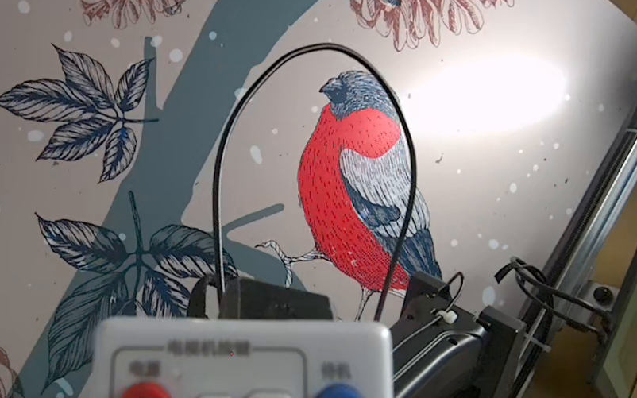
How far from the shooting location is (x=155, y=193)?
70.3 cm

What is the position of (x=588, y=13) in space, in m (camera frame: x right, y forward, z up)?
(0.365, 0.829, 0.240)

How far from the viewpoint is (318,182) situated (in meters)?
0.748

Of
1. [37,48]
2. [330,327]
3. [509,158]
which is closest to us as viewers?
[330,327]

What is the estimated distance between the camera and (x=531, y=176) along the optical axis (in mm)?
816

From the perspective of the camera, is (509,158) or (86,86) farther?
(509,158)

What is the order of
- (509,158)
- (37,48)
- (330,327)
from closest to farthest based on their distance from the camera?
(330,327)
(37,48)
(509,158)

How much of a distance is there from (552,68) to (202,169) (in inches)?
19.93

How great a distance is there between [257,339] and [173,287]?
2.163 ft

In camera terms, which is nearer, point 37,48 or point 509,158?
point 37,48

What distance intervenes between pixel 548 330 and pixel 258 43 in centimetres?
54.4

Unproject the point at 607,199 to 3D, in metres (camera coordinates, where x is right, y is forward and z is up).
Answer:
(0.392, 0.821, -0.003)

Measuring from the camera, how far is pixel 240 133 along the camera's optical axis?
0.727 meters

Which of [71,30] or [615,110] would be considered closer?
[71,30]

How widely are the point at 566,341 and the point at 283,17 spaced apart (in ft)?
1.990

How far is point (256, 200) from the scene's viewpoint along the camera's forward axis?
730 millimetres

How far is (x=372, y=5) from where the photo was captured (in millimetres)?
763

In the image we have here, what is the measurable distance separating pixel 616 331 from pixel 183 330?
677 millimetres

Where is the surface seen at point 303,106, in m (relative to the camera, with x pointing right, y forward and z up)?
(-0.027, 0.744, 0.118)

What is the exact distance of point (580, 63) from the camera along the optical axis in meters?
0.828

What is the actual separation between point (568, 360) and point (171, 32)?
2.396 ft

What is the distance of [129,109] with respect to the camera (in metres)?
0.699

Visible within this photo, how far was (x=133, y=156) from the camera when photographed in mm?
698
